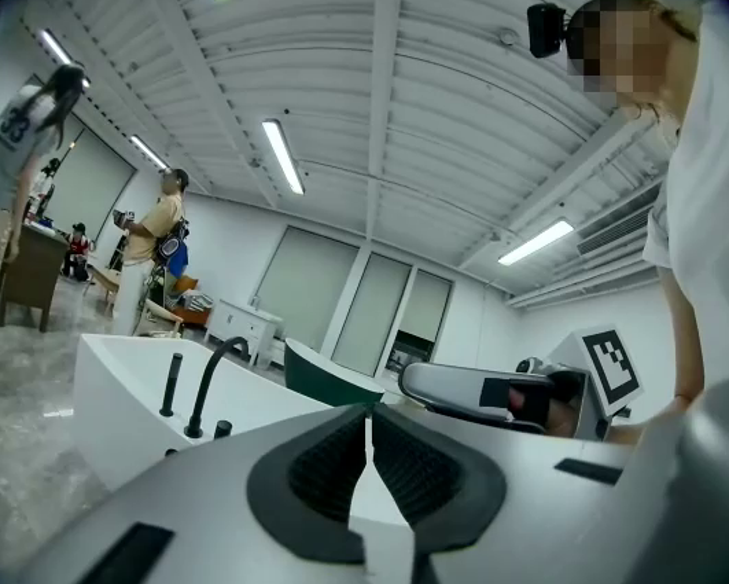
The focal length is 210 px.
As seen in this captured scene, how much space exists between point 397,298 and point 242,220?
11.804 ft

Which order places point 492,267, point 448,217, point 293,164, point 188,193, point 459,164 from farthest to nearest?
1. point 188,193
2. point 492,267
3. point 448,217
4. point 293,164
5. point 459,164

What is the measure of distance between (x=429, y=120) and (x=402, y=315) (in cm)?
282.1

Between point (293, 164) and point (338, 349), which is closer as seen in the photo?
point (293, 164)

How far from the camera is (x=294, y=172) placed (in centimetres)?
235.3

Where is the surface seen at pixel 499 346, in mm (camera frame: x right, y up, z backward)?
(2492, -998, -3362)

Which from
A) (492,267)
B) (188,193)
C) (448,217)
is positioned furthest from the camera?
(188,193)

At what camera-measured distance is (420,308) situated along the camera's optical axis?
12.023ft

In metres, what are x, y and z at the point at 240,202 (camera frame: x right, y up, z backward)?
(-2.727, 2.003, -4.058)

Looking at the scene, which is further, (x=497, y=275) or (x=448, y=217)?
(x=497, y=275)

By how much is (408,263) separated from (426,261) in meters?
0.344

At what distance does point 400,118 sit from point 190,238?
4.811 m

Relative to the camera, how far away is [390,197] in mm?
2752

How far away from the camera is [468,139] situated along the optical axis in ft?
5.071

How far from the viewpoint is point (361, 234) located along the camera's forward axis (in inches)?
143.75

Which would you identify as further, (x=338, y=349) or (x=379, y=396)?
(x=338, y=349)

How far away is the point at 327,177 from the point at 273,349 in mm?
2893

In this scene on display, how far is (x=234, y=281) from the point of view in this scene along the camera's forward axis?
3685 mm

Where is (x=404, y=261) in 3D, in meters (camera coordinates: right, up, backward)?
(0.736, 0.564, -3.795)

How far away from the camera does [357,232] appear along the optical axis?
3663 mm

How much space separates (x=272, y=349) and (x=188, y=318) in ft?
5.275

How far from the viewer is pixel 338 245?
390.4 cm

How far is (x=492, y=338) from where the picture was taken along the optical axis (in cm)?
340.0
